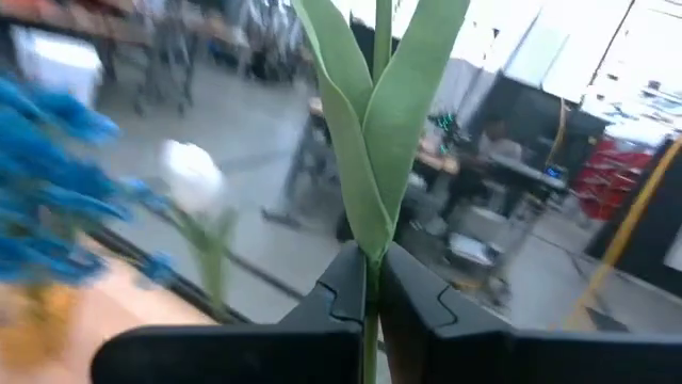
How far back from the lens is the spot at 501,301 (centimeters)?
The depth is 276.7 cm.
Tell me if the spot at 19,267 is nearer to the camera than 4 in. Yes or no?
No.
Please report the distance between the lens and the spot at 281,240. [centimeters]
Roughly 237.4 cm.
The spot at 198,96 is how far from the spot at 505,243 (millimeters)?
roughly 3992 mm
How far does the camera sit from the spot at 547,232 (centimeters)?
It's 427.3 cm away.
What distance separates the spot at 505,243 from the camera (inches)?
Somewhere near 127.2 in.
